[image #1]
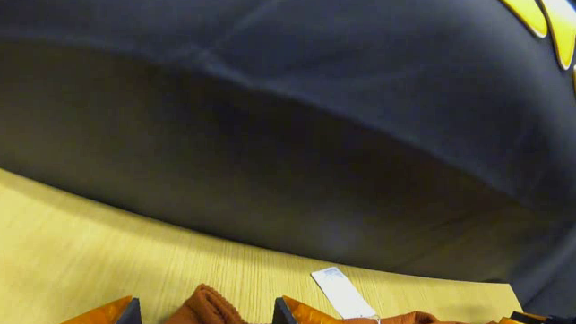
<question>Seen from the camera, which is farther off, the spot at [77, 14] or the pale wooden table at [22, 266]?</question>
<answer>pale wooden table at [22, 266]</answer>
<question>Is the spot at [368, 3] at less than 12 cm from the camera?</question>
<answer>Nope</answer>
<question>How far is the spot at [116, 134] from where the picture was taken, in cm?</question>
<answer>17.5</answer>
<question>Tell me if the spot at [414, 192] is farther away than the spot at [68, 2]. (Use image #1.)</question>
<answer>Yep</answer>
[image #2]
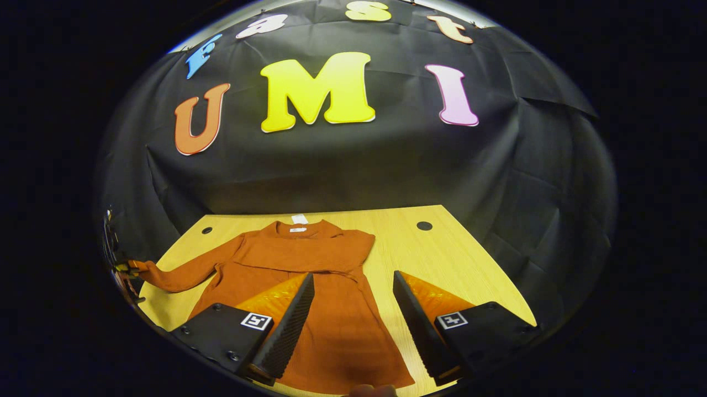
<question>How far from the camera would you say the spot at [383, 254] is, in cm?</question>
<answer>50.5</answer>
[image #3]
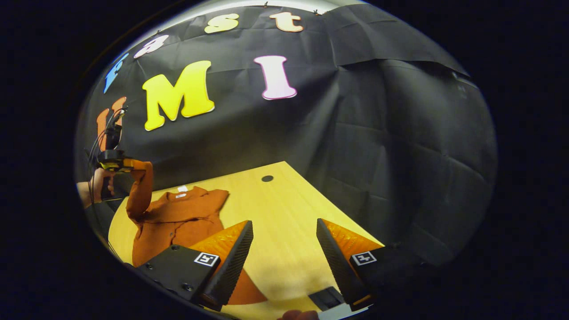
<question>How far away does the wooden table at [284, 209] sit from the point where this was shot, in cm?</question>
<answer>49.9</answer>
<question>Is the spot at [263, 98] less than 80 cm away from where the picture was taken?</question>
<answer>Yep</answer>
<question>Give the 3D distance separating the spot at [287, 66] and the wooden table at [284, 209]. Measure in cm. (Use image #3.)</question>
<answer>79.5</answer>
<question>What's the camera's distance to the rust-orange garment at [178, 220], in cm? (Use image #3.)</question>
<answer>40.5</answer>
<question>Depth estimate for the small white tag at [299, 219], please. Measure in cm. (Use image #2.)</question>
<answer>69.0</answer>
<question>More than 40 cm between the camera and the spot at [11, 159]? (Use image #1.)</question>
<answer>Nope</answer>
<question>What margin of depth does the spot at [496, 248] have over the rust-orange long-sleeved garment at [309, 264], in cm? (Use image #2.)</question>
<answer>27.1</answer>
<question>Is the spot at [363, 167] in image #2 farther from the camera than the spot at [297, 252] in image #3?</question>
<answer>Yep</answer>
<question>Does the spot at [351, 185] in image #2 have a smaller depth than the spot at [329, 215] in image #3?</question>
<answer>Nope</answer>
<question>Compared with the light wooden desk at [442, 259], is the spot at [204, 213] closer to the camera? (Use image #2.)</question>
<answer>Nope</answer>
